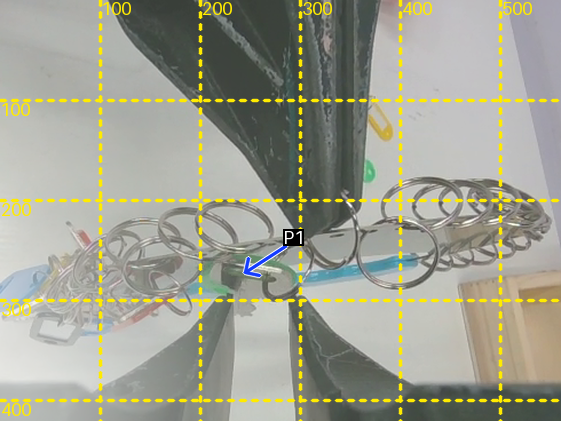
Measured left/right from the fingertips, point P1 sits 0.5 cm to the left.
